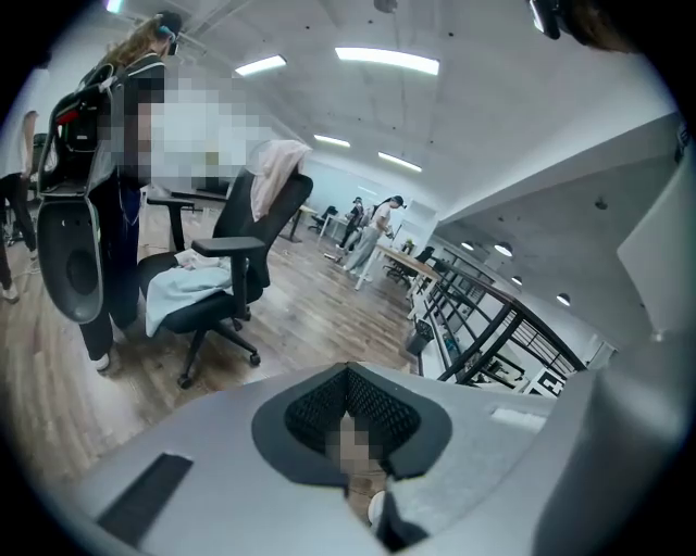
The surface at 476,241 is at a depth of 5.26 m.
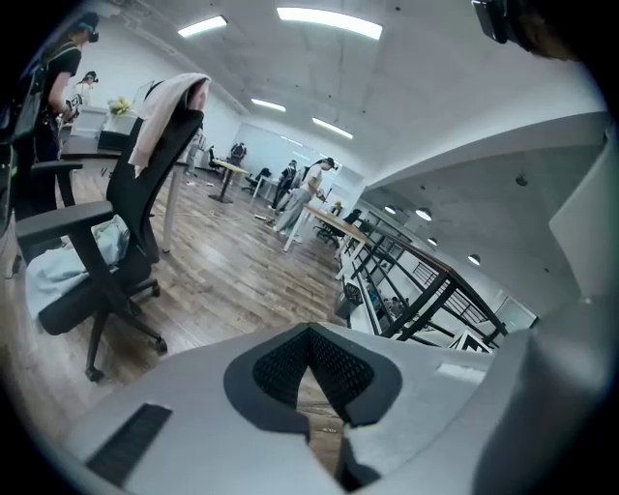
The surface at 396,142 is at a depth of 3.36 m.
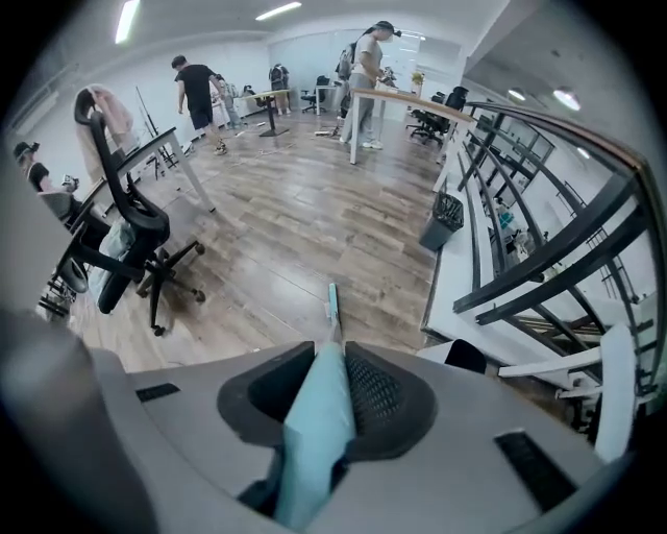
The surface at 478,289 is at a depth of 0.54 m.
